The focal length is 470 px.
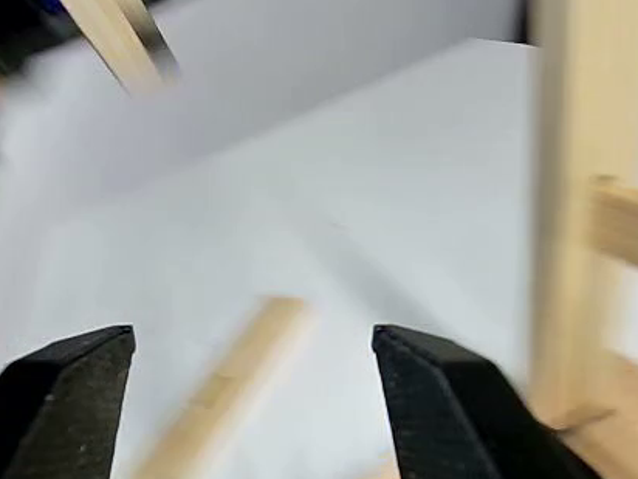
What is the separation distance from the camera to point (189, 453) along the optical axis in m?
0.293

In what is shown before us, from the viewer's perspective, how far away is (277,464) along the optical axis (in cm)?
27.3

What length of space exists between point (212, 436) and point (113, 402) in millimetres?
240

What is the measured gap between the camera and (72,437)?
6.6cm

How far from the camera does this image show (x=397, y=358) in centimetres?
9.1

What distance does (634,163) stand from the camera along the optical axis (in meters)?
0.191

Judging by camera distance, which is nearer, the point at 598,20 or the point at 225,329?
the point at 598,20

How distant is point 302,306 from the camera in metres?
0.395

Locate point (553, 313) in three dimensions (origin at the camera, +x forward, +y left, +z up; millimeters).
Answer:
(204, -96, -32)

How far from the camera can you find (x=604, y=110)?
0.180m

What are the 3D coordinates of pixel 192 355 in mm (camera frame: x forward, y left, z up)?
(375, 105, -96)

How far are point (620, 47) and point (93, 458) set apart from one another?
0.640 feet

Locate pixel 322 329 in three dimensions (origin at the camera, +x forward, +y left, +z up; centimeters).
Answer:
(36.5, -0.3, -7.0)

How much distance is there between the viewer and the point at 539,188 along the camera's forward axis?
0.643ft

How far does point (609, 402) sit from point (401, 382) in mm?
200

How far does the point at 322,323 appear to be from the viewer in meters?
0.370

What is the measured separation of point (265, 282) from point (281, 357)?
0.104 meters

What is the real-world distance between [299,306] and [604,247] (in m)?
0.244

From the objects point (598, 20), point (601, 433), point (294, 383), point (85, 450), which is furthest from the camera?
point (294, 383)

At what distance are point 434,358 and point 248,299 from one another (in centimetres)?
35.6

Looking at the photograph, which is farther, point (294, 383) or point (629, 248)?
point (294, 383)

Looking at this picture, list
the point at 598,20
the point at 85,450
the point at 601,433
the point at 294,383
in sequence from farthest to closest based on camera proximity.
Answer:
the point at 294,383 → the point at 601,433 → the point at 598,20 → the point at 85,450

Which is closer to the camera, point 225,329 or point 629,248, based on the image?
point 629,248
